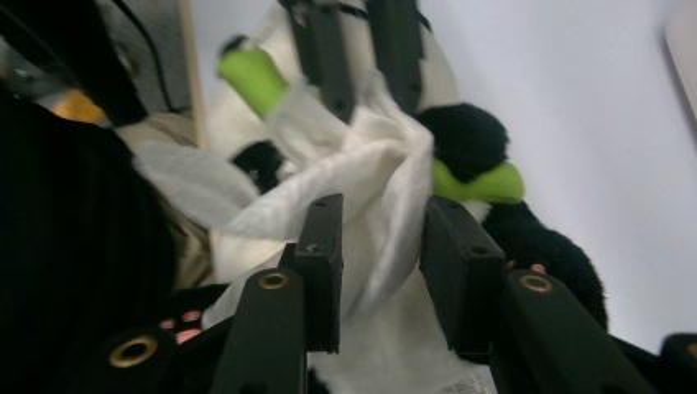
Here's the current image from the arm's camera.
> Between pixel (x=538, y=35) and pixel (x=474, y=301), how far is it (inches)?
11.8 in
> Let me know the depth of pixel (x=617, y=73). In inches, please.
10.9 in
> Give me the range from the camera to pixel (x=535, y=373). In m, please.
0.054 m
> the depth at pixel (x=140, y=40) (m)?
1.210 m
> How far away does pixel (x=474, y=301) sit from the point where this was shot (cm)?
7.3 cm
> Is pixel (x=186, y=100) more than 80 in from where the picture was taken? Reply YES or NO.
NO
